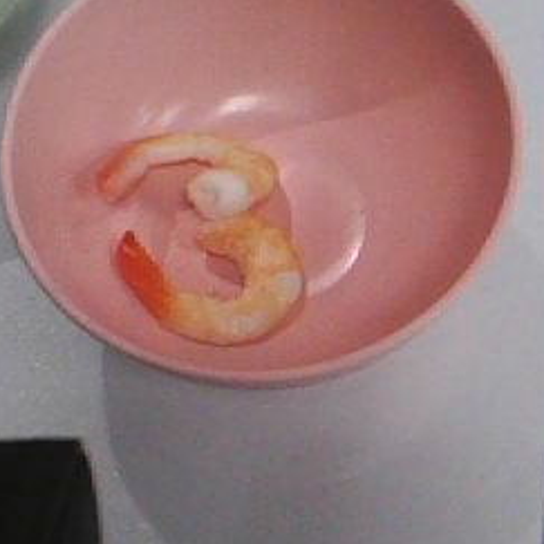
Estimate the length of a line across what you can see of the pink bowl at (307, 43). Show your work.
Actual size ~ 13.3 cm
Opposite edges: (3, 155), (518, 155)
Size in the image = 518 - 3 = 515 px
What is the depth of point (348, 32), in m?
0.331
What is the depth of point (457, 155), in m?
0.311
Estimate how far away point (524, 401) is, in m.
0.313
